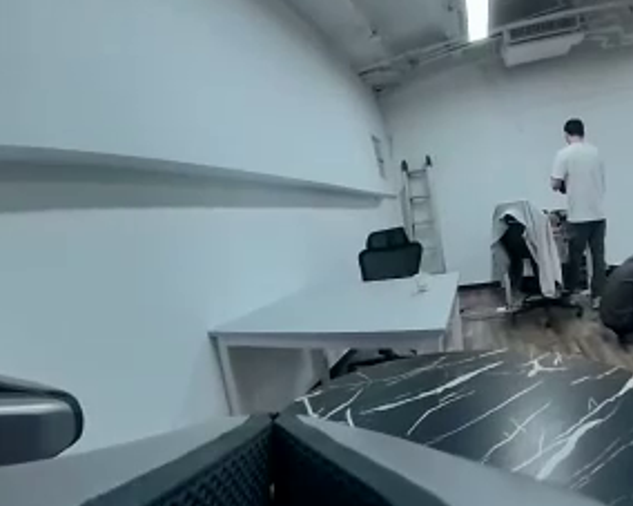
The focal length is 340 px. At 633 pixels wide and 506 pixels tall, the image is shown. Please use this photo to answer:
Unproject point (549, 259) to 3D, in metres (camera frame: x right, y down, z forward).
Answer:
(1.837, 0.060, 2.415)

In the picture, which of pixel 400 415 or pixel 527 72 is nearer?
pixel 400 415

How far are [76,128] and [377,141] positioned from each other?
374.8 centimetres

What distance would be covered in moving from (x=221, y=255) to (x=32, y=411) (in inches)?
60.18

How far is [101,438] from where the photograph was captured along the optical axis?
91.4cm

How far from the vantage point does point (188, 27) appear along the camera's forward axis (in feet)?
4.354

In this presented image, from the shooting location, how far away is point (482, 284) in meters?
4.255

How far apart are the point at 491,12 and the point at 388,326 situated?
4.049m

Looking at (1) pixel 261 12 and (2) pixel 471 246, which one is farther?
(2) pixel 471 246

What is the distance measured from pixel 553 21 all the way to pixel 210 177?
4.220 meters

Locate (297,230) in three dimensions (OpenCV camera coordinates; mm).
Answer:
(-128, -152, 2294)

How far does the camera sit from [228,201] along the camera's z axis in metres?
1.685

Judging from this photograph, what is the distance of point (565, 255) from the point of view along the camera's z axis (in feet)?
9.236

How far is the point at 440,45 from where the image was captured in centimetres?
349.6

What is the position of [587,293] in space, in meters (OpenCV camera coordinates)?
(2.668, 0.401, 2.878)

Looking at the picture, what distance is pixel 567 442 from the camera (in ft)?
1.425

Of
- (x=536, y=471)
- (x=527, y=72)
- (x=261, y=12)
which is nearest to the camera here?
(x=536, y=471)

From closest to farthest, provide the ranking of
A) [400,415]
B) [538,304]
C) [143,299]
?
[400,415] < [143,299] < [538,304]

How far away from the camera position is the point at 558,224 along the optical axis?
3.118 m

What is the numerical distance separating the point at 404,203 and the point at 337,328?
3.737 meters

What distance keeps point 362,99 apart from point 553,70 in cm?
255.1

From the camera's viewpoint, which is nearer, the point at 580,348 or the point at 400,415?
the point at 400,415

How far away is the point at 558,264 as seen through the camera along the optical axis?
2.412m
